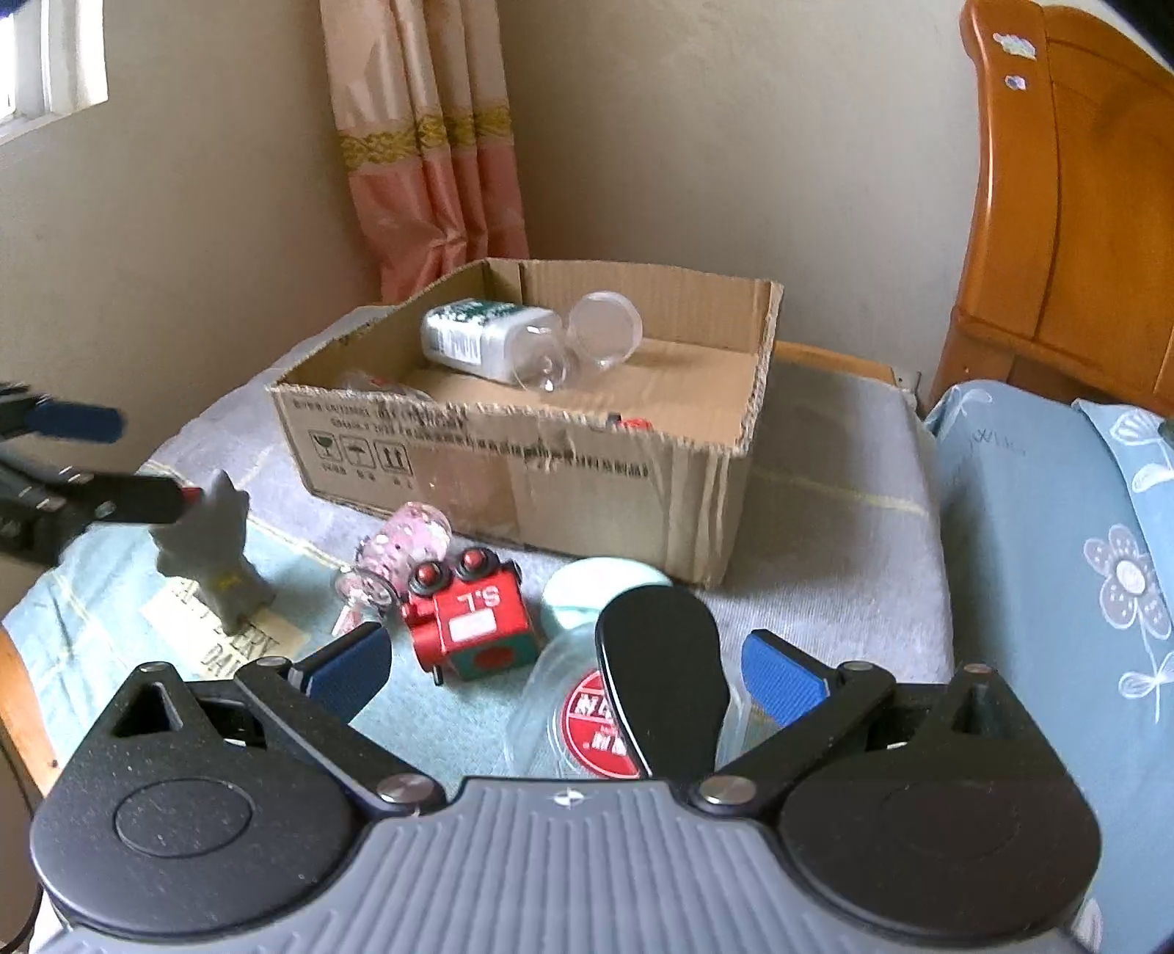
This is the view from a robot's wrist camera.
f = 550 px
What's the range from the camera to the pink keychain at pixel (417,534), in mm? That's 242 mm.
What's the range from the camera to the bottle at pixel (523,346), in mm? That's 349 mm.
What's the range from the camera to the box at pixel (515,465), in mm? That's 233 mm.
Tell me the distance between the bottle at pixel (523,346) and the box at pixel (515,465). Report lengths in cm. ~14.5 cm
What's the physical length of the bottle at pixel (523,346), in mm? Roughly 155 mm.
